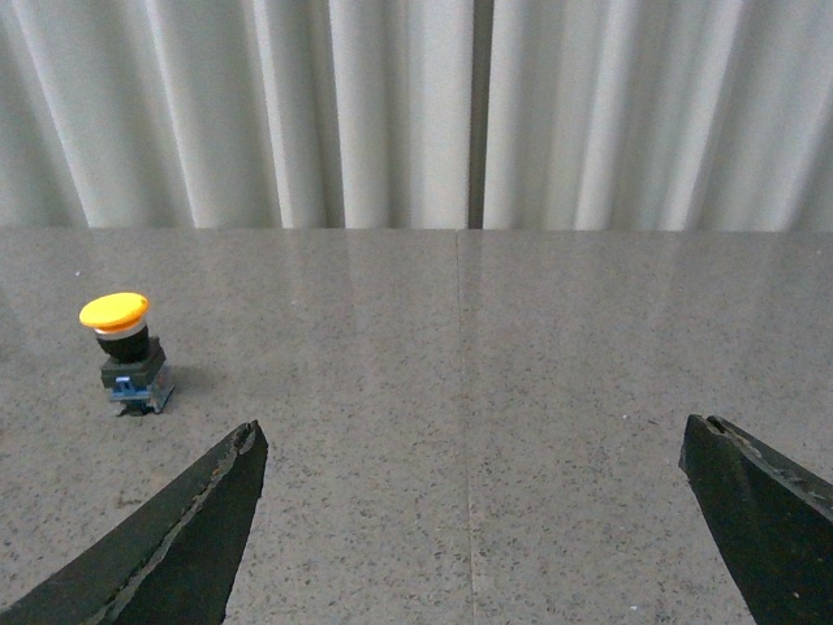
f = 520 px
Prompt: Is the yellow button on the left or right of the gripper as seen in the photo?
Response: left

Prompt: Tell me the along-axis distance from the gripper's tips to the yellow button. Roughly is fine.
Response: 20 centimeters

